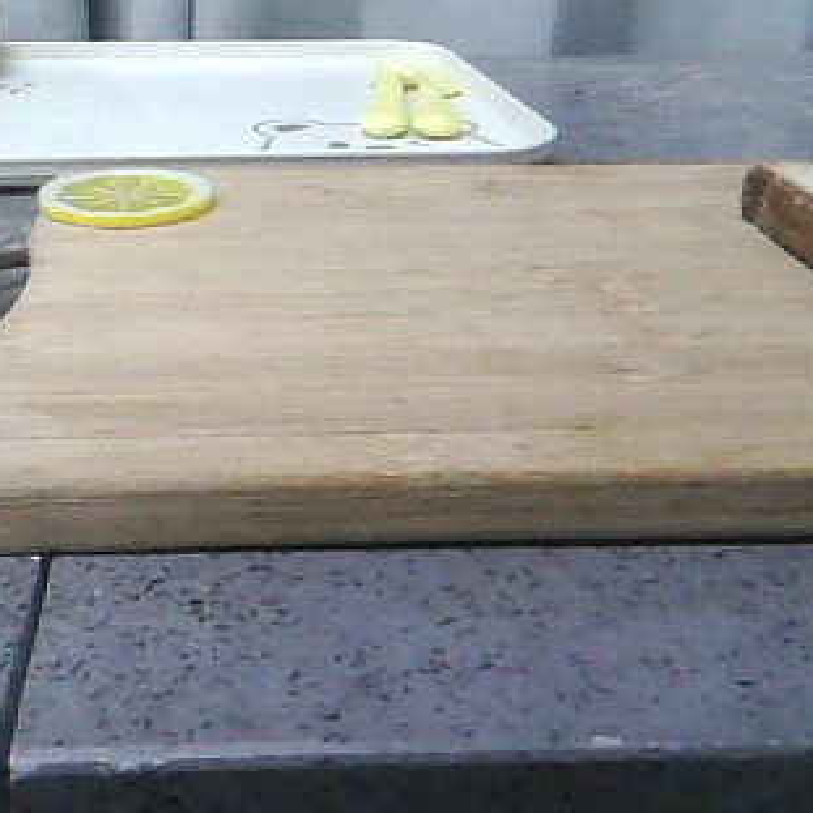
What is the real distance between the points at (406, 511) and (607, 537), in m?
0.042
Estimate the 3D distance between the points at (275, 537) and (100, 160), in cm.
27.3
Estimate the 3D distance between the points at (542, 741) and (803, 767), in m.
0.044
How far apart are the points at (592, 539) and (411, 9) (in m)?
0.636
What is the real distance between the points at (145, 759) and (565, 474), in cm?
10.3
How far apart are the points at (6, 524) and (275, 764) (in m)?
0.079
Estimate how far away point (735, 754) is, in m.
0.210
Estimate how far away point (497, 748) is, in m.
0.208
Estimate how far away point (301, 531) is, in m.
0.258
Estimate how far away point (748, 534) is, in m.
0.262
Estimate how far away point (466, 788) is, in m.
0.210
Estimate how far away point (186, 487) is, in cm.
25.5
